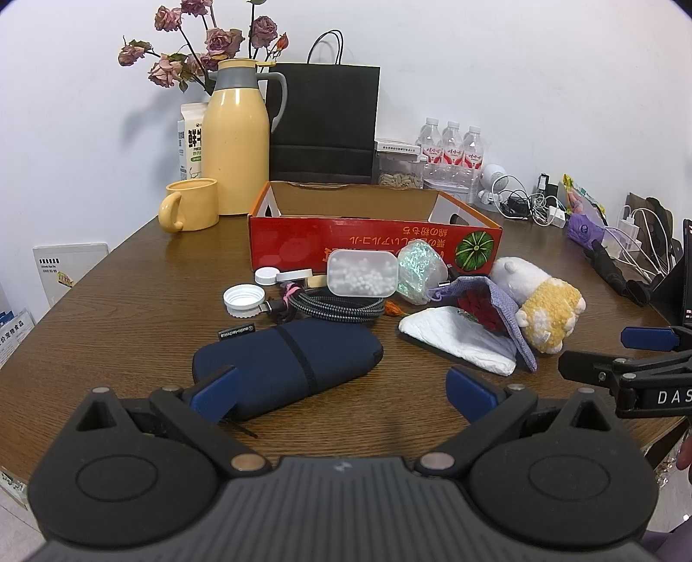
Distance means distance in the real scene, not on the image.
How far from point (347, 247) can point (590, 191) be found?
105.3cm

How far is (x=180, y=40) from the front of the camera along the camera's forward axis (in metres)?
0.587

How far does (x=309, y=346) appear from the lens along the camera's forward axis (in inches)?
9.02

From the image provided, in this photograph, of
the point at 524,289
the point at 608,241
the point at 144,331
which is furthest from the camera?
the point at 608,241

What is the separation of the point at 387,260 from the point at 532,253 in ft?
1.344

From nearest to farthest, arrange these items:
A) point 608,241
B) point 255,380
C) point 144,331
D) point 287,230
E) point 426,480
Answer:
point 426,480, point 255,380, point 144,331, point 287,230, point 608,241

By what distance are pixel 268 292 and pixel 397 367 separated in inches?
6.58

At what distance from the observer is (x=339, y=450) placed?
18.6 cm

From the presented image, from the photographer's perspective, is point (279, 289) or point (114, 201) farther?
point (114, 201)

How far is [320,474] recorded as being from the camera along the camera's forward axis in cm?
5.5

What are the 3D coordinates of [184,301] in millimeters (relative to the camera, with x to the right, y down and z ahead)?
(-172, 15, 319)

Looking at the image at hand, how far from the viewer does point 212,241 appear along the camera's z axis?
47.2 cm

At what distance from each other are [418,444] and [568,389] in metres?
0.162

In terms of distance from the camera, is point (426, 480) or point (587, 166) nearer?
point (426, 480)

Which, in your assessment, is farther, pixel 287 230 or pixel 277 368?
pixel 287 230

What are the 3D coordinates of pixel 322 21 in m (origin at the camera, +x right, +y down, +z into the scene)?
(-0.053, -0.679, 0.612)

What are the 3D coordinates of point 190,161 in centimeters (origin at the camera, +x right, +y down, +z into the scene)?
(-33.0, -27.2, 60.1)

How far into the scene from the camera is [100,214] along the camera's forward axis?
79.5cm

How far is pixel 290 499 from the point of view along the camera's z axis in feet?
0.157

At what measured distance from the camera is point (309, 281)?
33.0 centimetres

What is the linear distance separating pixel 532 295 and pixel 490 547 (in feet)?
0.981

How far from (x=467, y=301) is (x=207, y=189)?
442 millimetres

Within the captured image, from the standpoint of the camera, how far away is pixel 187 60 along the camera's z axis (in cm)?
53.2
